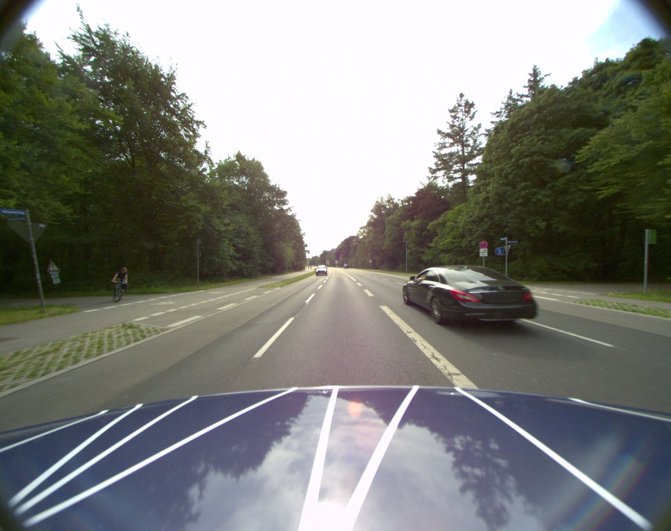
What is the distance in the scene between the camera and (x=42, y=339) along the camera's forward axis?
234 inches

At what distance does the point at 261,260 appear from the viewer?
35653 millimetres

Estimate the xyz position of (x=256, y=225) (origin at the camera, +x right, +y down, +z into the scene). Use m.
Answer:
(-12.14, -6.34, 35.47)

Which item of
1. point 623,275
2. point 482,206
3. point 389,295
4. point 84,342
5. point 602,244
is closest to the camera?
point 84,342

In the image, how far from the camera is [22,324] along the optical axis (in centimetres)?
721

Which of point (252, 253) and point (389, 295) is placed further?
point (252, 253)

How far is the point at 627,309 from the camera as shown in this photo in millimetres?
7701

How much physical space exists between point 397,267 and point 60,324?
50.6 metres

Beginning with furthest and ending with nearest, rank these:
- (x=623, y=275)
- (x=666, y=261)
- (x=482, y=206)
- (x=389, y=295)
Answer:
(x=666, y=261) → (x=623, y=275) → (x=482, y=206) → (x=389, y=295)

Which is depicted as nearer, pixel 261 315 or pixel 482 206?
pixel 261 315

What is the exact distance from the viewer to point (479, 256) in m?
24.3

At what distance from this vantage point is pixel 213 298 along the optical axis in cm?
1307

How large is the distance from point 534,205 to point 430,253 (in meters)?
14.3

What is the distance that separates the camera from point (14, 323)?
23.7 ft

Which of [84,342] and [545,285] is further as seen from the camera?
[84,342]

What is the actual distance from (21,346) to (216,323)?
3.99 m

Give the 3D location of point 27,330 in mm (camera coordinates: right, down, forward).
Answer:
(-8816, 1782, 6704)

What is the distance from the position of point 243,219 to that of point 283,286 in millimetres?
14329

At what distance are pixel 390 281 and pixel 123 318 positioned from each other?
18566mm

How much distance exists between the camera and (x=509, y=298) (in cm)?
384

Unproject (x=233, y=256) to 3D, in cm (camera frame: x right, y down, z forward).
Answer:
(-1207, -132, 2758)

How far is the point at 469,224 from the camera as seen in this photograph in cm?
2223

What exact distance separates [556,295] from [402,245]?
45.8 metres
